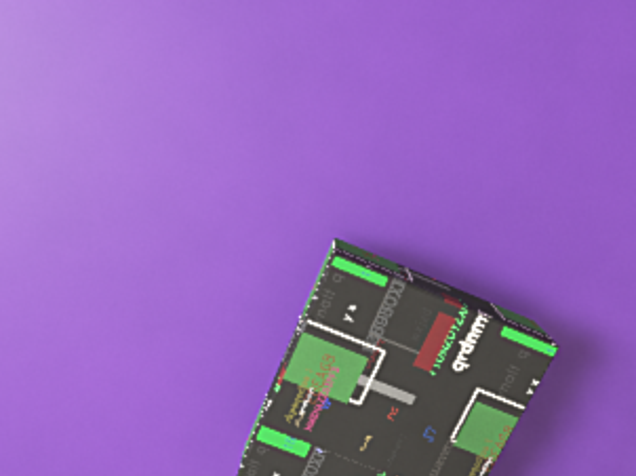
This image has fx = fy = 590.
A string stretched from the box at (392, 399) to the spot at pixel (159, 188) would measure 10 centimetres.
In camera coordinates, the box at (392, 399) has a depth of 19 centimetres.
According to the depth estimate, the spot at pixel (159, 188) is 20 centimetres from the camera.
